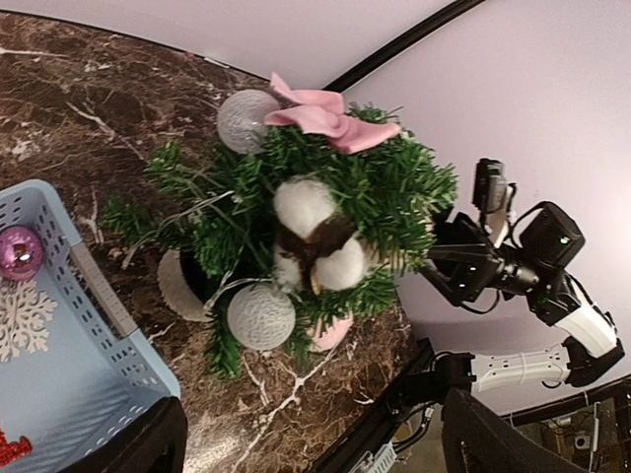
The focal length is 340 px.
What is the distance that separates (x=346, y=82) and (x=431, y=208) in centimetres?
78.8

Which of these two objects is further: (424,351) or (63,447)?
(424,351)

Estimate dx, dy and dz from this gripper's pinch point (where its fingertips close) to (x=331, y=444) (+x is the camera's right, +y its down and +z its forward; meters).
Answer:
(0.034, 0.246, 0.335)

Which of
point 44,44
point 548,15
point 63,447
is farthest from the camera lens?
point 548,15

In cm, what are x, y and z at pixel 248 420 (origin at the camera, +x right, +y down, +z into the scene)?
(-6.8, 21.3, 35.3)

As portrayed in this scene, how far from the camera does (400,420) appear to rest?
558mm

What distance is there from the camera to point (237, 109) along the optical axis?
0.220 m

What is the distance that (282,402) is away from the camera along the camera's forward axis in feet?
1.318

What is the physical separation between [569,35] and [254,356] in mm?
937

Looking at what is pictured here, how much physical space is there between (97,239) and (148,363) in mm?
159

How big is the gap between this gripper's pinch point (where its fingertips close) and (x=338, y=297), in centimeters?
13.3

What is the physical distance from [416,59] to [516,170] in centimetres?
38.3

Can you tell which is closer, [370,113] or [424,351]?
[370,113]

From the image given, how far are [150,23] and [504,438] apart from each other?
26.31 inches

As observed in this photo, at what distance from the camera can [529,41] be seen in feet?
1.940

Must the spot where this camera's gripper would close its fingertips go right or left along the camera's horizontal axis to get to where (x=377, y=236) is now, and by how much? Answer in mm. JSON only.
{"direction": "right", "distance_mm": 40}

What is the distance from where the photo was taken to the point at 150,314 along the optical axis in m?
0.323

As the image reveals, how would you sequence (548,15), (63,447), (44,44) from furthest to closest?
1. (548,15)
2. (44,44)
3. (63,447)

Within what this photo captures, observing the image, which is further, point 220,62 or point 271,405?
point 220,62

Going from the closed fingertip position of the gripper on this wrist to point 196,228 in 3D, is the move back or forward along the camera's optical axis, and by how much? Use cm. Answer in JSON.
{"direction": "forward", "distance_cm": 10.9}

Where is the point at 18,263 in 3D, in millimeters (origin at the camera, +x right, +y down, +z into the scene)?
(-235, 21, 205)

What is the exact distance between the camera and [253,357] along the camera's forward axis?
1.319ft

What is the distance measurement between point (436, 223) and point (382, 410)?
0.369m

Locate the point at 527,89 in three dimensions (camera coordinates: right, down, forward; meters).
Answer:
(0.514, -0.345, 0.617)

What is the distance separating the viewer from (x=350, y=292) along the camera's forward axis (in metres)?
0.218

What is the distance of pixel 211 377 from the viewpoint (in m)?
0.344

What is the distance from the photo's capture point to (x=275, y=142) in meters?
0.201
